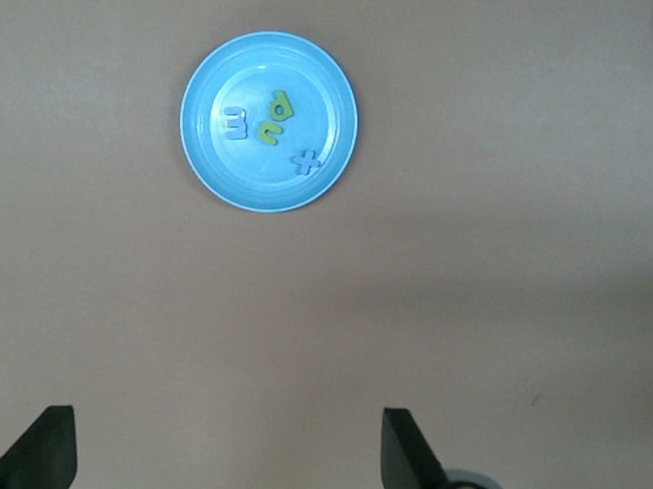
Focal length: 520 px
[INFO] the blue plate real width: 199 millimetres.
